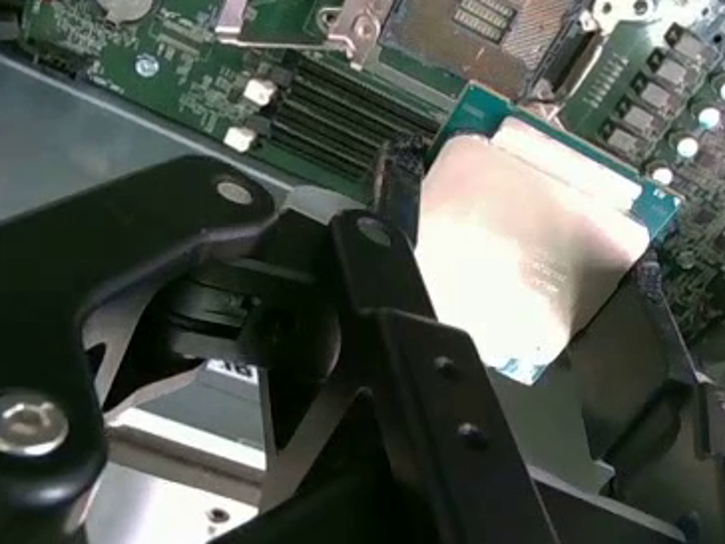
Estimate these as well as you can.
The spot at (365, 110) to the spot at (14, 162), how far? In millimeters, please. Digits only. 119
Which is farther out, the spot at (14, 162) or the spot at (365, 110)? spot at (365, 110)
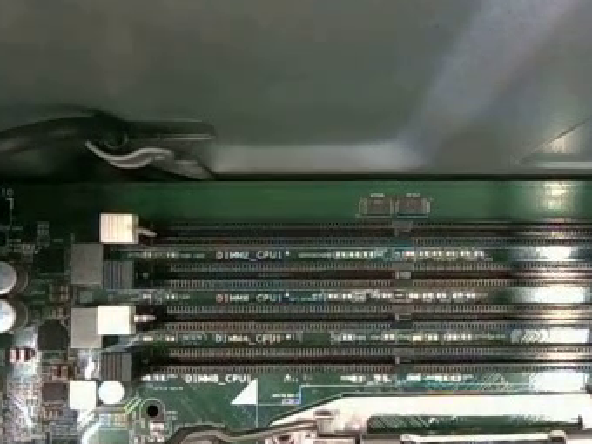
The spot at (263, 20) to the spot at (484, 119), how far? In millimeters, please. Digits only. 56
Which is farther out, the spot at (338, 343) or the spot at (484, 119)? spot at (338, 343)
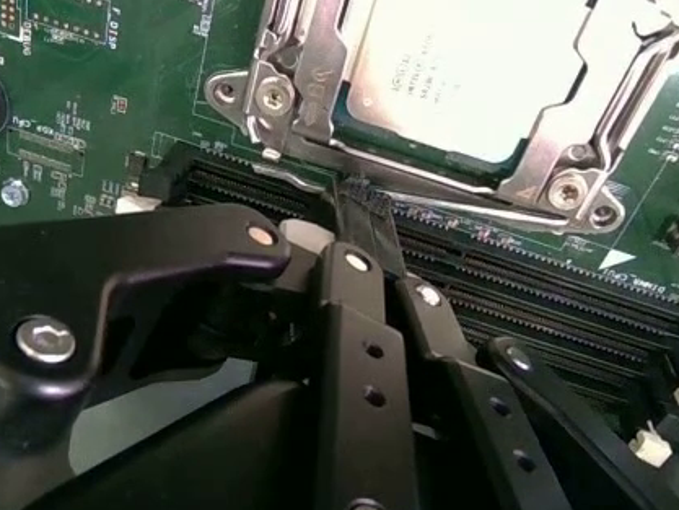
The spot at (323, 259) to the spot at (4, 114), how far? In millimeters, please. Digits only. 99
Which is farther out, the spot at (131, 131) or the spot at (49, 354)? spot at (131, 131)
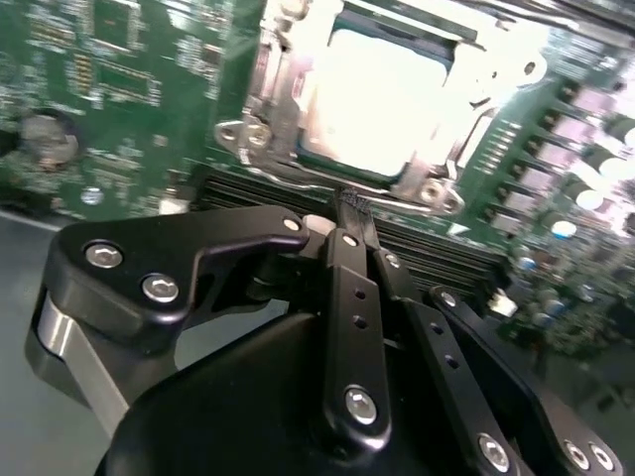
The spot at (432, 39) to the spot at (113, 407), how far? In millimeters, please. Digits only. 129
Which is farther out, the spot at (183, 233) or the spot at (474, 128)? spot at (474, 128)
